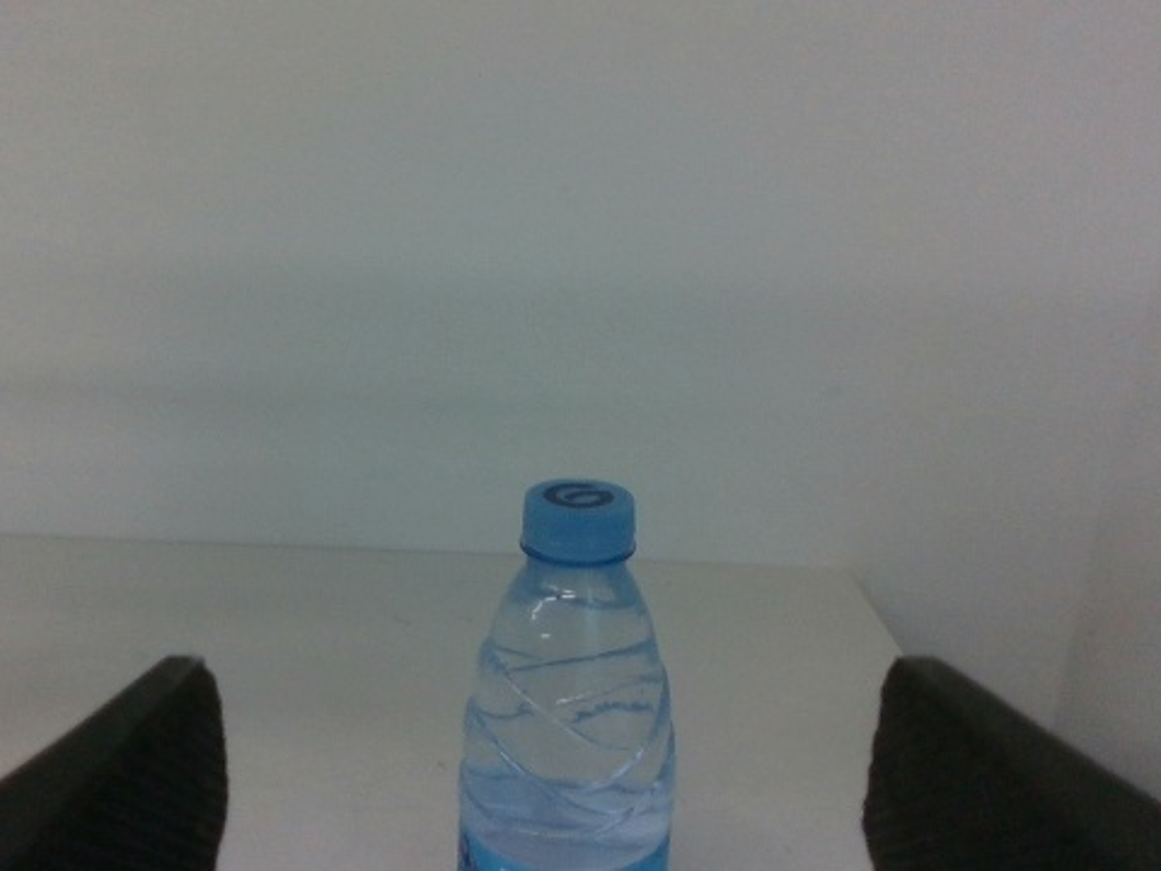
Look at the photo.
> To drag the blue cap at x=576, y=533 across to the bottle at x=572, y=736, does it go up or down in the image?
Down
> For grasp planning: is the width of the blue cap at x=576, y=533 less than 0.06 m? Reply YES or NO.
YES
